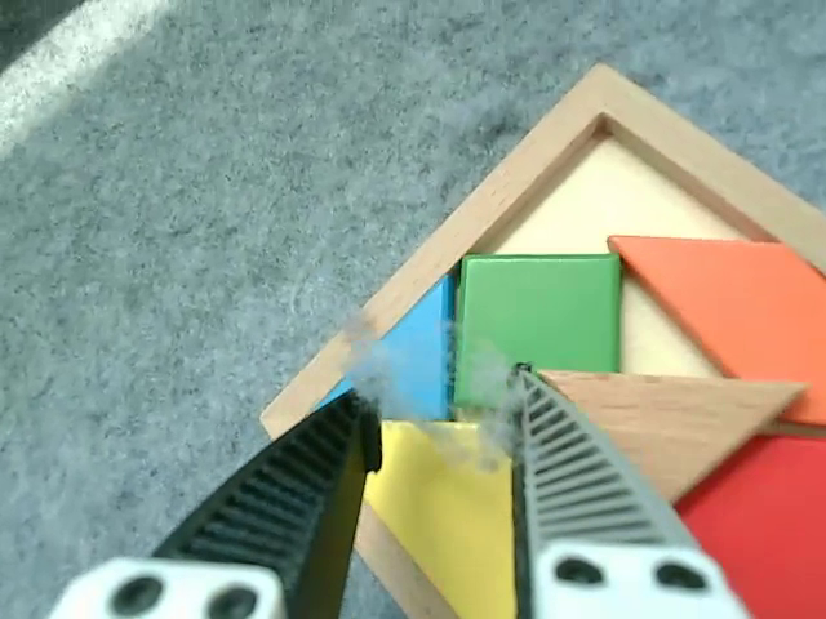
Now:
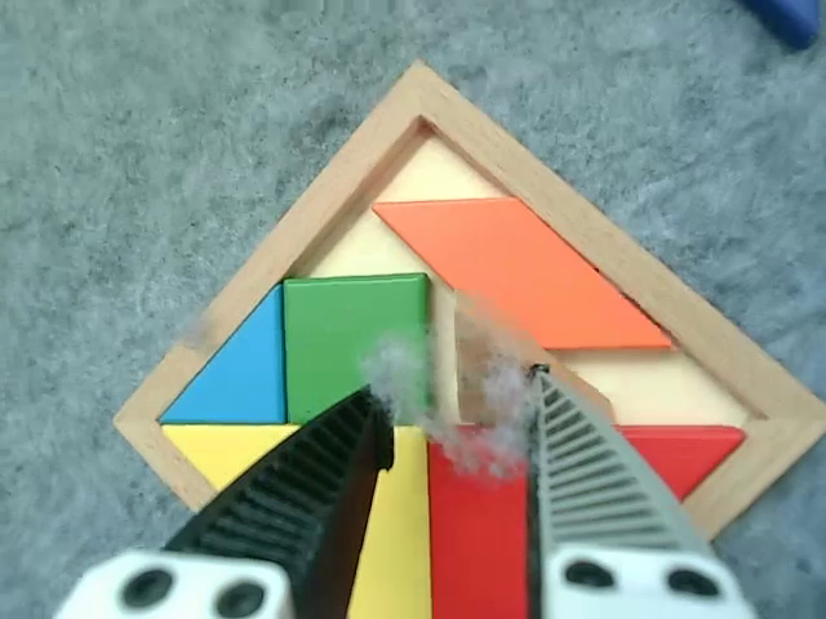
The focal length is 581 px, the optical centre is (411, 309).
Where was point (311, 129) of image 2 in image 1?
[479, 136]
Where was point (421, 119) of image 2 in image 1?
[601, 118]
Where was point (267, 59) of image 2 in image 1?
[438, 74]
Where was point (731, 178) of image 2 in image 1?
out of view
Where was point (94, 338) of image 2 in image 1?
[244, 338]
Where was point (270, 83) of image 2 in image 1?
[439, 95]
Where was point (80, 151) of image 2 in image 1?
[250, 162]
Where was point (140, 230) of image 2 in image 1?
[299, 234]
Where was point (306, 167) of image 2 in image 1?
[472, 172]
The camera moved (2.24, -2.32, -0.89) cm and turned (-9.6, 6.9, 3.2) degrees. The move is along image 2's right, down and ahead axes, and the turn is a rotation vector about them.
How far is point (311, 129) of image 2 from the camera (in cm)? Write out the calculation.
Same point in image 1: (479, 136)
Lens distortion: small
With the camera's turn undone = (479, 136) rotated by (9.6, -6.9, -3.2) degrees = (398, 23)
Shift in y = 23 − 129 = -106 px
Pixels from centre = 23 − 309 = -286 px
Depth = (focal length × move down − pixels from centre × move ahead) ÷ shift = (581 × (-2.32) − (-286) × (-0.89)) ÷ (-106) = (-1347.92 − 254.54) ÷ (-106) = -1602.46 ÷ (-106) = 15.1 cm
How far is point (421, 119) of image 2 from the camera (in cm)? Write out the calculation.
Same point in image 1: (601, 118)
Lens distortion: small
With the camera's turn undone = (601, 118) rotated by (9.6, -6.9, -3.2) degrees = (523, 2)
Shift in y = 2 − 119 = -117 px
Pixels from centre = 2 − 309 = -307 px
Depth = (focal length × move down − pixels from centre × move ahead) ÷ shift = (581 × (-2.32) − (-307) × (-0.89)) ÷ (-117) = (-1347.92 − 273.23) ÷ (-117) = -1621.15 ÷ (-117) = 13.9 cm
